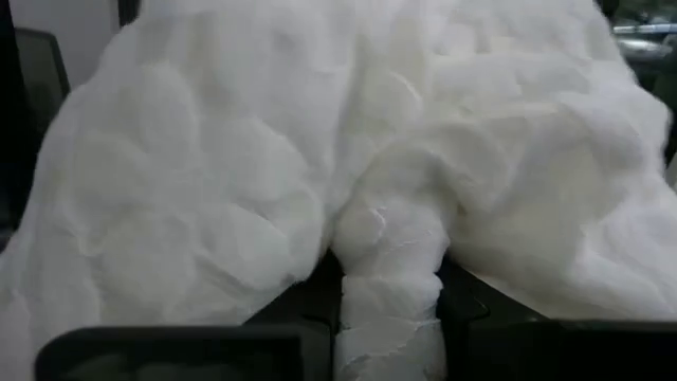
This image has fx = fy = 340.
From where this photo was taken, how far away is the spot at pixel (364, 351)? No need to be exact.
Maybe 7 cm.

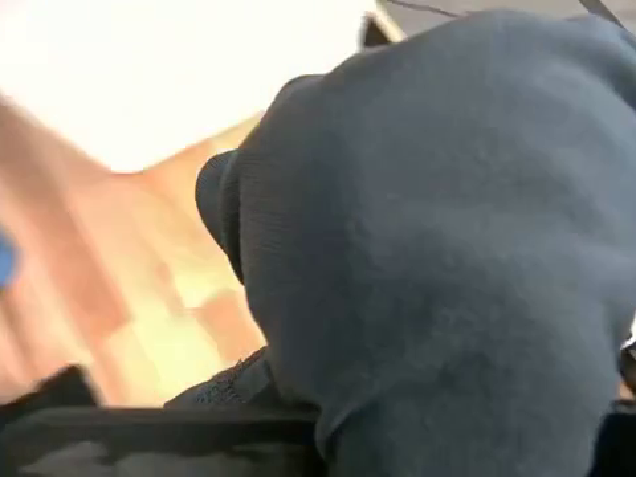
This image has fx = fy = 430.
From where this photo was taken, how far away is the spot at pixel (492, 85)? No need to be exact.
Maybe 6 cm.

